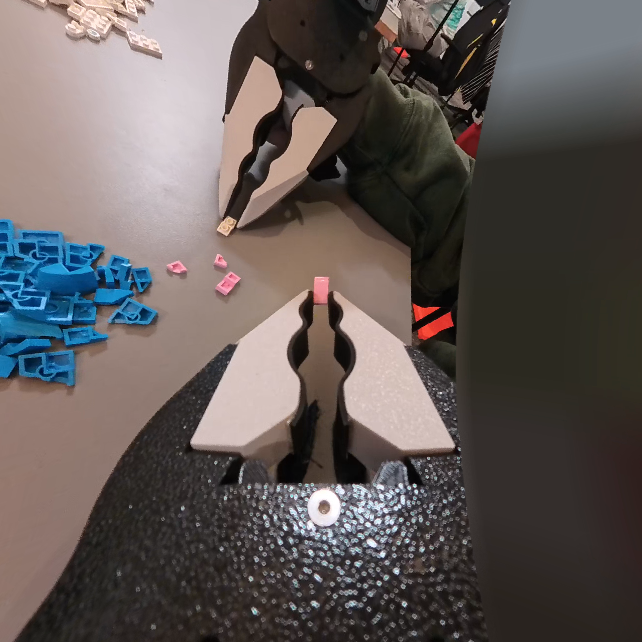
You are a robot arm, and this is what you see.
Input: Judge whether pixel (373, 159) lies more than 180 millimeters away from the camera. Answer in JSON.
Output: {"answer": true}
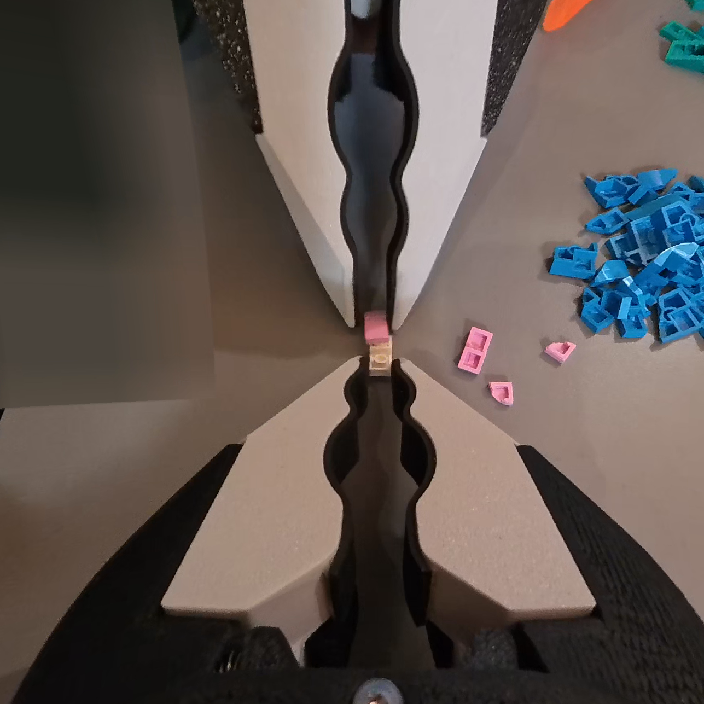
Input: Judge whether pixel (588, 511) lies more than 100 millimeters away from the camera. Answer in JSON.
Output: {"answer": false}
